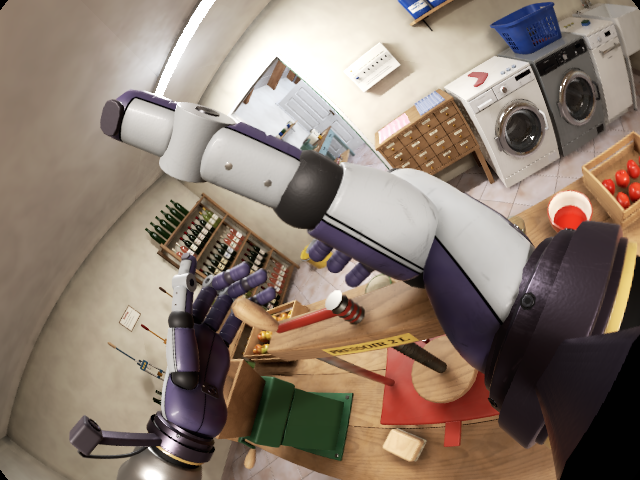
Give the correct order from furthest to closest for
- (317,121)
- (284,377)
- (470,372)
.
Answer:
1. (317,121)
2. (284,377)
3. (470,372)

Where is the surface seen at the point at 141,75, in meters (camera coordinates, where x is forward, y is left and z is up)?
(0.874, 1.052, 0.970)

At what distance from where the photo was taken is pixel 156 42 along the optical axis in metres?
0.746

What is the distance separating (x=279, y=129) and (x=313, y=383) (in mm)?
4420

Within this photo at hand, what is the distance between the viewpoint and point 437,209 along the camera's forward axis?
0.075 meters

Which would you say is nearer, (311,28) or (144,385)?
(311,28)

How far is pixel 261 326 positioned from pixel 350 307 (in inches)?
4.20

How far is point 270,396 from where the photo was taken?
46.4 cm

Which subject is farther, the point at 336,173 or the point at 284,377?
the point at 284,377

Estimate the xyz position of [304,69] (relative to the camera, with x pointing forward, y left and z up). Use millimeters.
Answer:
(1672, 133, 1464)

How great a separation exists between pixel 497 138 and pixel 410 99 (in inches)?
32.41

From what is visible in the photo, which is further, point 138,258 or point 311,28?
point 138,258

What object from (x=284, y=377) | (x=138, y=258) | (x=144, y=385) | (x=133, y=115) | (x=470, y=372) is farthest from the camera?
(x=138, y=258)

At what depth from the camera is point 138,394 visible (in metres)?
1.475

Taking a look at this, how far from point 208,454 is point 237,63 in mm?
2474

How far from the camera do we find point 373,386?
0.579m

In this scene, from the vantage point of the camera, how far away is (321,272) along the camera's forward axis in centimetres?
295.4

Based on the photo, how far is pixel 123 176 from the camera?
62.40 inches

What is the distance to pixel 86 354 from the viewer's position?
1.263 metres

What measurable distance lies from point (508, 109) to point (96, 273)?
379.3 cm

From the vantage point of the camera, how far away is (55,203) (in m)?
0.781

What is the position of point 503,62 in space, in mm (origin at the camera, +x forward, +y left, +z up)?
(1014, -1349, 1305)

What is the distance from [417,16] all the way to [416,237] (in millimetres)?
1962
